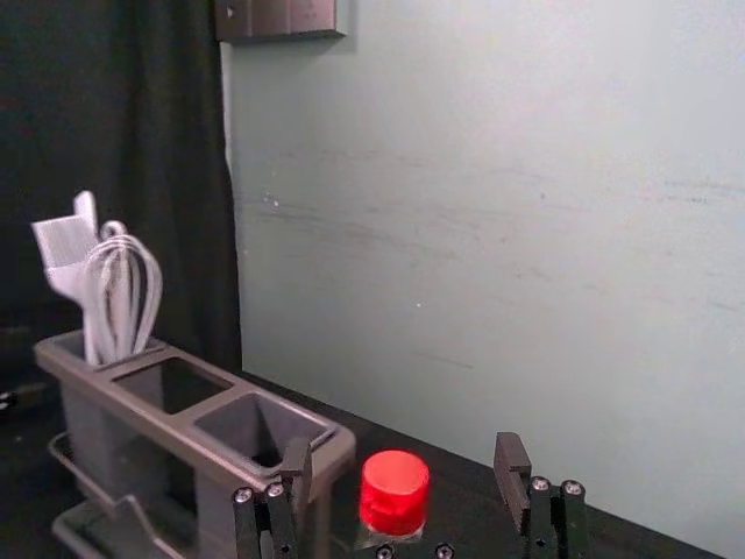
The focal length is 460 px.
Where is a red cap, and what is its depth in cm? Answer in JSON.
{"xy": [395, 493], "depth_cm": 18.8}
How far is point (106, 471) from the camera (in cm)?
30.5
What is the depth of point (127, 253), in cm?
30.1
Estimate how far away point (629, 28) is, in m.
0.563
